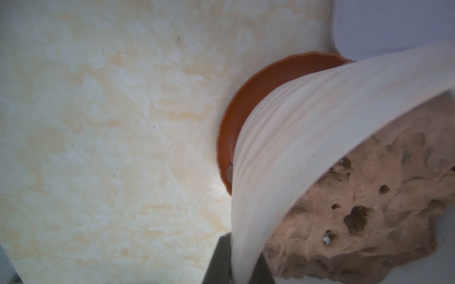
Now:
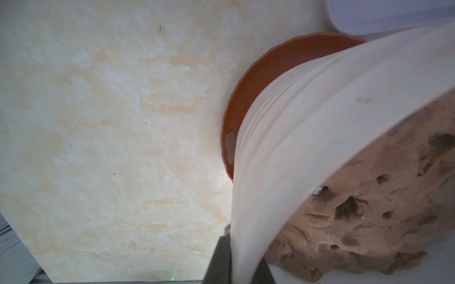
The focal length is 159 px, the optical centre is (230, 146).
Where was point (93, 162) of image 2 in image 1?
[94, 163]
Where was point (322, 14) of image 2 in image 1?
[327, 41]
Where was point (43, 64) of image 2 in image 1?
[56, 61]
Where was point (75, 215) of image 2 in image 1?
[65, 218]
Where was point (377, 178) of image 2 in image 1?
[378, 189]
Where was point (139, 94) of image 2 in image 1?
[150, 99]
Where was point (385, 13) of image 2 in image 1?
[381, 45]
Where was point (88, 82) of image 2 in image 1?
[99, 83]
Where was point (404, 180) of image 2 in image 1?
[404, 195]
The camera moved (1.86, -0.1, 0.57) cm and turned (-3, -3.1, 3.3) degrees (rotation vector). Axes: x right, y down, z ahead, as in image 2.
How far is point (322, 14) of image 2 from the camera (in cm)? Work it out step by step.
Match in image 1: (327, 41)
Lens distortion: small, but non-square pixels can throw off triangulation
Estimated depth ≈ 16.0 cm
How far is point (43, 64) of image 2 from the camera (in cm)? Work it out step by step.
Match in image 1: (56, 61)
Lens distortion: small, but non-square pixels can throw off triangulation
Estimated depth ≈ 17.7 cm
